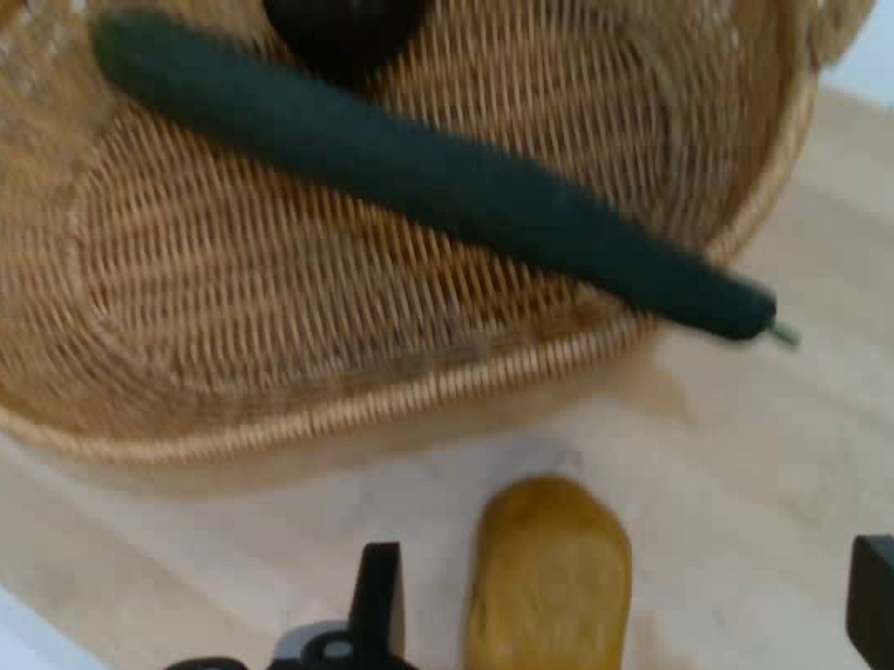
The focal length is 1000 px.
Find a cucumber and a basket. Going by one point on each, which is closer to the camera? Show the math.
Cucumber: at (435, 173), depth ~ 35.3 cm
Basket: at (150, 330), depth ~ 43.6 cm
Compare the depths: 35.3 < 43.6
Closer: cucumber
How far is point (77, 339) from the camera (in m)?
0.44
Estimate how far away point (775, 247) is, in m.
0.40
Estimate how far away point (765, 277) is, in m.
0.39
